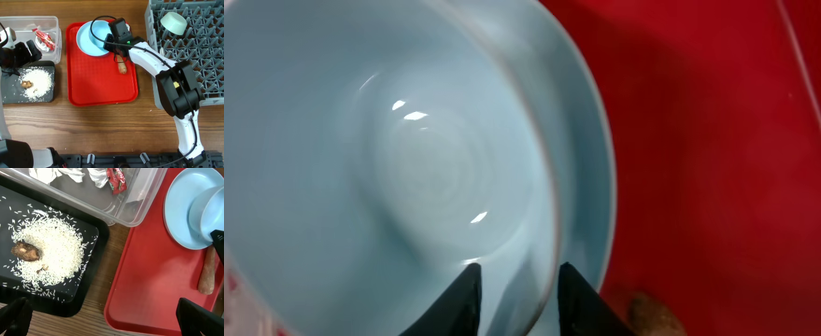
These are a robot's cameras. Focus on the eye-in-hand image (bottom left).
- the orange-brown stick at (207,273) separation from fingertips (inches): 15
